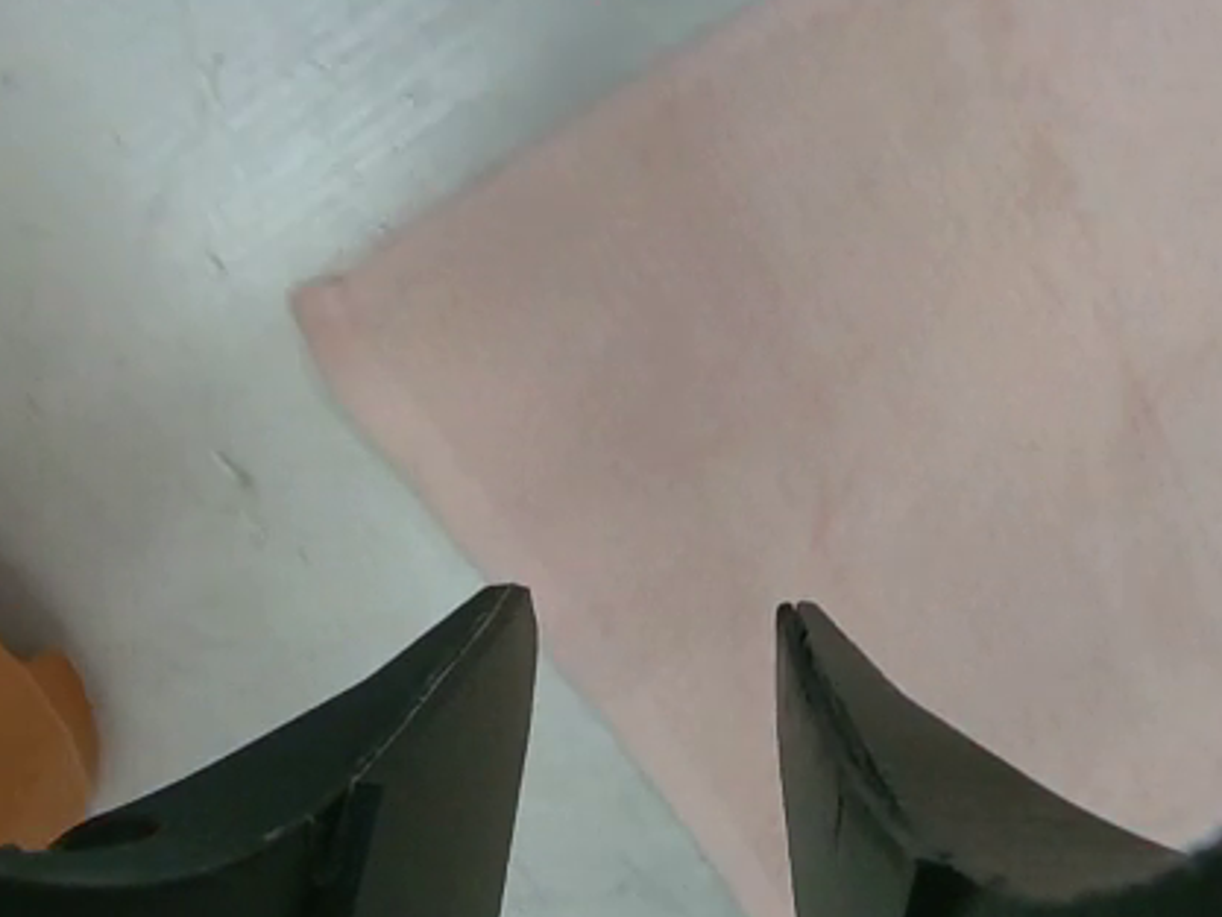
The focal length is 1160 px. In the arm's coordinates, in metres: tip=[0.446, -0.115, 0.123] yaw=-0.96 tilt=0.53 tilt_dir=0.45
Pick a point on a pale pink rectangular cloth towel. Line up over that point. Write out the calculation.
Pale pink rectangular cloth towel: at (1109, 297)
Spot straight below the gripper: (624, 385)
Offset right in the image ≈ 0.109 m
Offset up in the image ≈ 0.019 m
Image right, in the arm's axes = (cos(yaw), sin(yaw)) = (cos(-0.96), sin(-0.96)) = (0.574, -0.819)
Image up, in the arm's axes = (-sin(yaw), cos(yaw)) = (0.819, 0.574)
Move = offset right × image right + offset up × image up = 0.109 × (0.574, -0.819) + 0.019 × (0.819, 0.574) = (0.078, -0.078) m
New position = tip + move = (0.446, -0.115) + (0.078, -0.078) = (0.524, -0.193) m
Length of the move = √(0.078² + (-0.078)²) = 0.110 m
Lined up to begin with (within 0.02 m)? 0.110 ≥ 0.02, so no
